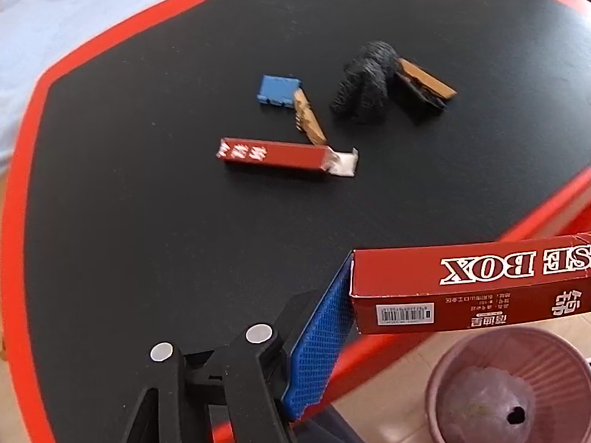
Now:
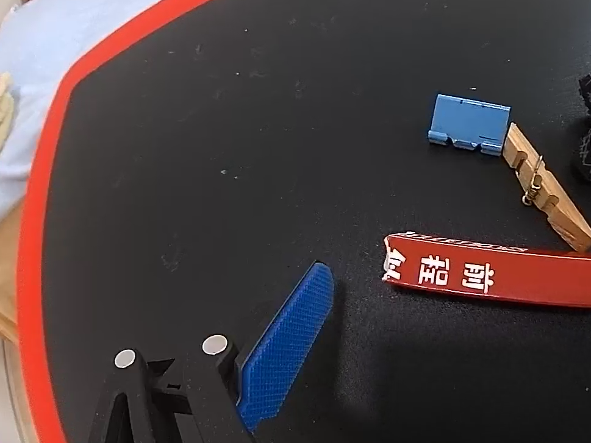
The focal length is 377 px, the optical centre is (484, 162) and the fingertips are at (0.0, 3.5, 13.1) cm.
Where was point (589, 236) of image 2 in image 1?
[322, 139]
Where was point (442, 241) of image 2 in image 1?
[247, 140]
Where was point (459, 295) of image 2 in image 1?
[251, 163]
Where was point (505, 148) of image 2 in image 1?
[294, 102]
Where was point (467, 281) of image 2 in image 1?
[253, 155]
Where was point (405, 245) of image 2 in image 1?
[230, 142]
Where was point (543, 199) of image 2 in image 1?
[304, 123]
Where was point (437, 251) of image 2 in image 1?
[242, 143]
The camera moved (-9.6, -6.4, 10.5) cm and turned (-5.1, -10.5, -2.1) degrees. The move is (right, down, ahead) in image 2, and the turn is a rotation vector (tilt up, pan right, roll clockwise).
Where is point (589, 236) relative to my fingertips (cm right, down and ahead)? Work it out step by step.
Match in image 1: (322, 139)
Lens distortion: too large to triangulate
Estimated depth ≈ 12.7 cm
Right of the camera ≈ 3.7 cm
Down from the camera ≈ 2.6 cm
From the fingertips = (right, down, depth) - fingertips = (3.7, 2.6, 12.7) - (0.0, 3.5, 13.1) = (3.7, -0.9, -0.4) cm
Would the fingertips close on that exact spot? maybe
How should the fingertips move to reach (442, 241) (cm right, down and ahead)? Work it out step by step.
Match in image 1: (247, 140)
Lens distortion: large, but it has little effect on this depth
Corrected for the turn = (247, 140) rotated by (5.1, 10.5, 2.1) degrees = (334, 103)
Disparity in y = 103 - 241 = -138 px
Pixels from centre = 103 - 162 = -59 px
Depth = (focal length · move down - pixels from centre · move ahead) / disparity = (377 · (-6.4) - (-59) · 10.5) / (-138) = (-2412.8 - (-619.5)) / (-138) = -1793.3 / (-138) = 13.0 cm
Right of the camera = (x - centre x) · depth / focal length = (442 - 484) · 13.0 / 377 = -1.4 cm
Down from the camera = (y - centre y) · depth / focal length = (241 - 162) · 13.0 / 377 = 2.7 cm
From the fingertips = (right, down, depth) - fingertips = (-1.4, 2.7, 13.0) - (0.0, 3.5, 13.1) = (-1.4, -0.8, -0.1) cm
Would the fingertips close on that exact spot? yes
